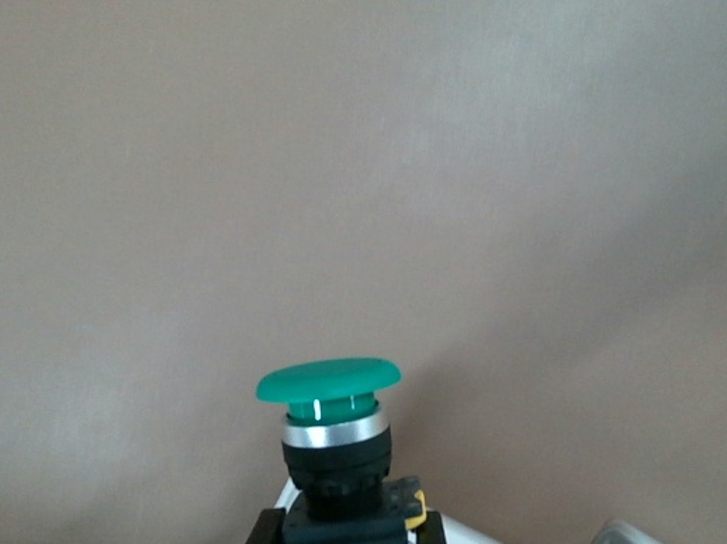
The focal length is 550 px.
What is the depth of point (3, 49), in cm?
29.1
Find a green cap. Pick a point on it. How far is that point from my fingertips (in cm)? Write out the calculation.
Where the fingertips would meet: pixel (349, 537), depth ≈ 16.4 cm
Green cap: pixel (324, 392), depth ≈ 14.1 cm
Forward = object depth - fingertip depth = 14.1 - 16.4 = -2.3 cm
Right of the fingertips ≈ -0.5 cm
Down from the fingertips ≈ -4.6 cm
Straight-line distance = √(forward² + right² + down²) = √((-2.3)² + (-0.5)² + (-4.6)²) = 5.2 cm
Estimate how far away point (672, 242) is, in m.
0.299
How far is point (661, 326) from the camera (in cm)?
30.6
